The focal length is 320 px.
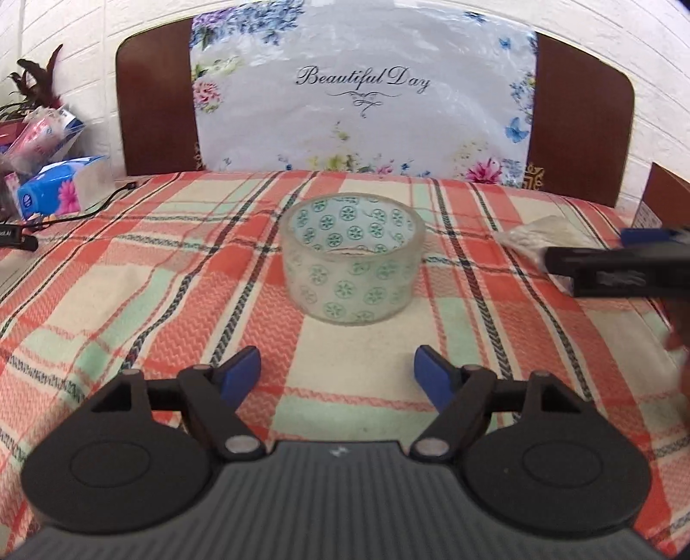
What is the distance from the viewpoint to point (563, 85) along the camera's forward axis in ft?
0.968

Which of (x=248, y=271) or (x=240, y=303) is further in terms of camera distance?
(x=248, y=271)

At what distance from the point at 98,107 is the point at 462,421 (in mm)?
634

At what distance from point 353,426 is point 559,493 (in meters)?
0.092

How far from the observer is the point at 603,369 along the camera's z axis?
0.134 meters

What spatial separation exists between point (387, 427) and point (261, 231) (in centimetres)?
18.0

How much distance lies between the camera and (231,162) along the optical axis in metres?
0.419

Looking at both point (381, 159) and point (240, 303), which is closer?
point (240, 303)

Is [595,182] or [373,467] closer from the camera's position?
[373,467]

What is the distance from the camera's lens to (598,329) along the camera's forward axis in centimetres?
16.1

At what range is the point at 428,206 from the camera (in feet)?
0.959

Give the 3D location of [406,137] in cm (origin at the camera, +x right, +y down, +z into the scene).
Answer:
(8.8, -17.7, 37.4)

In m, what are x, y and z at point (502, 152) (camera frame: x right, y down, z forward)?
(0.221, -0.166, 0.366)

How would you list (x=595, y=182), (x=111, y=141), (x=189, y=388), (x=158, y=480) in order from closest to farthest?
1. (x=158, y=480)
2. (x=189, y=388)
3. (x=595, y=182)
4. (x=111, y=141)

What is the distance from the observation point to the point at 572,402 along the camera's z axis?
0.066 m

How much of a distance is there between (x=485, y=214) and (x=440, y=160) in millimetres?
132

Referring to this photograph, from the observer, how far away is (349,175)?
0.372 m

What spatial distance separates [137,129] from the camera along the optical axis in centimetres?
39.7

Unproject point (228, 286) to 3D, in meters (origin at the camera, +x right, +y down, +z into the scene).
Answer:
(-0.068, 0.006, 0.196)

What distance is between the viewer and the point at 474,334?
6.42 inches

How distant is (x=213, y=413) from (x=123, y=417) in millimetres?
24

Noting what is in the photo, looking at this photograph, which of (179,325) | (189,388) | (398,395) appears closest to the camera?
(189,388)

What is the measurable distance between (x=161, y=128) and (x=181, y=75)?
8.9cm
